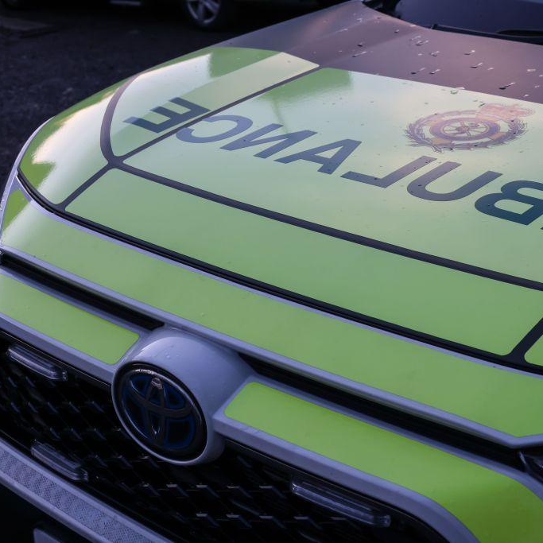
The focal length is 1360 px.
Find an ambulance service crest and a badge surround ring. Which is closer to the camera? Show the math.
Ambulance service crest: pixel (468, 128), depth: about 206.4 cm
Badge surround ring: pixel (160, 413), depth: about 171.3 cm
Depths: 171.3 < 206.4
Closer to the camera: badge surround ring
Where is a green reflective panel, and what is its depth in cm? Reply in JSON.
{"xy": [330, 339], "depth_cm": 166.7}
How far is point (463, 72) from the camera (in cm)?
226.2
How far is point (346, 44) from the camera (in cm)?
246.8
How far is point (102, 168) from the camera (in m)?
2.08
